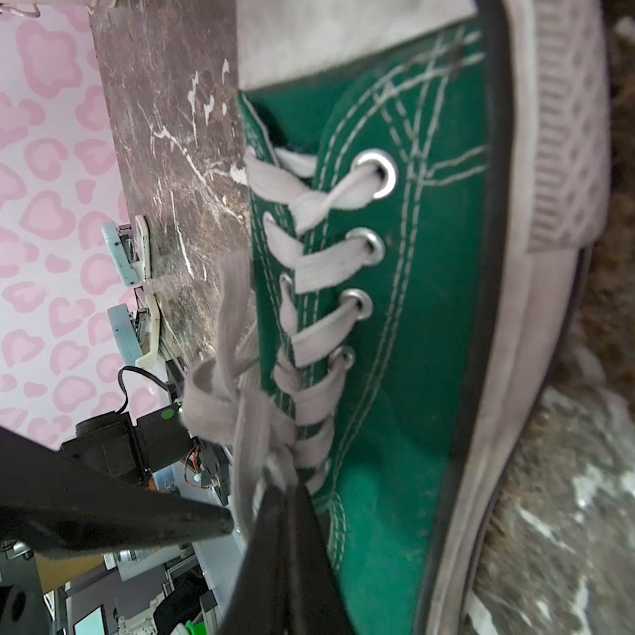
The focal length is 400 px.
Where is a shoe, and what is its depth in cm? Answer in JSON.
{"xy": [426, 94], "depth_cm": 6.8}
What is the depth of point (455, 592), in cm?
12.1
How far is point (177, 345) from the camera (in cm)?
50.9
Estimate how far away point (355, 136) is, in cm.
7.9
